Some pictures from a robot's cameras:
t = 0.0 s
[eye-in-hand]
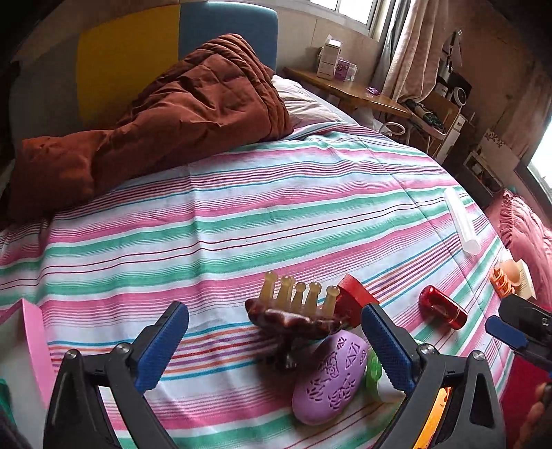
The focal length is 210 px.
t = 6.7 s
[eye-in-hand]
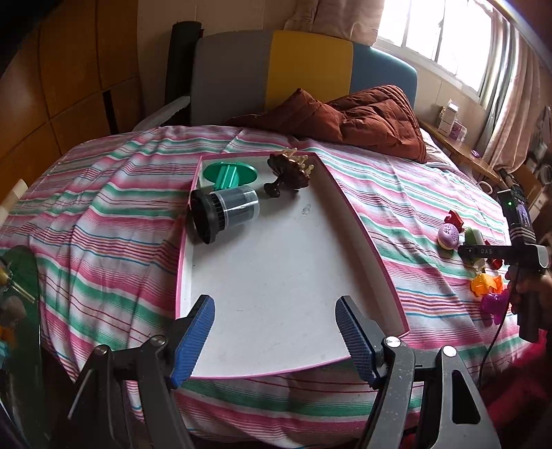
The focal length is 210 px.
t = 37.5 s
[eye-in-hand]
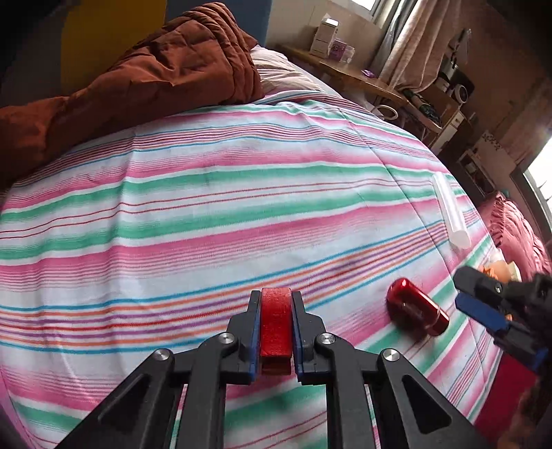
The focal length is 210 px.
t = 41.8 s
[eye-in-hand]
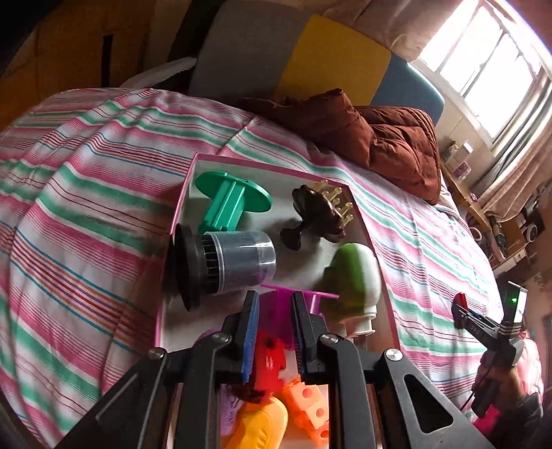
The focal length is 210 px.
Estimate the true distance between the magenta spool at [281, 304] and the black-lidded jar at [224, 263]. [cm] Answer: 4.2 cm
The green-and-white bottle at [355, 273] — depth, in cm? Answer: 15.2 cm
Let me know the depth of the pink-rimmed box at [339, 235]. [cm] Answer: 18.4 cm
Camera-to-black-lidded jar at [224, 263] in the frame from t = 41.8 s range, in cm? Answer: 12.6 cm
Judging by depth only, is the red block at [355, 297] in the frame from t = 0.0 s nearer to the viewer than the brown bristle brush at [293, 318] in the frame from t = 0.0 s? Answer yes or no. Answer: no
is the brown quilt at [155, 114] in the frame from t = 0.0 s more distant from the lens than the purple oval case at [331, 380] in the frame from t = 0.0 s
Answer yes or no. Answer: yes
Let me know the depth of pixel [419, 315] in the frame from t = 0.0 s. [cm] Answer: 17.6 cm
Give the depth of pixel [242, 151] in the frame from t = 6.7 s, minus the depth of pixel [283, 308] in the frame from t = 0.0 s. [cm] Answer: 25.5 cm
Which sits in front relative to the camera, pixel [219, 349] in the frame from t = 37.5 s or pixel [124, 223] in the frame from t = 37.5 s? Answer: pixel [219, 349] in the frame from t = 37.5 s
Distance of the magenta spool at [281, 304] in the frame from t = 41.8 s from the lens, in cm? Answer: 11.7 cm
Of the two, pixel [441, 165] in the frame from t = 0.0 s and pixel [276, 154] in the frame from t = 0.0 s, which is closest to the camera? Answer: pixel [276, 154] in the frame from t = 0.0 s
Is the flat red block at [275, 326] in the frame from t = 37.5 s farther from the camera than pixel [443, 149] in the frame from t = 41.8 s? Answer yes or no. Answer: no
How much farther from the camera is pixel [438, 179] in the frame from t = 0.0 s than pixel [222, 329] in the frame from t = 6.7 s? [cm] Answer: 21.5 cm
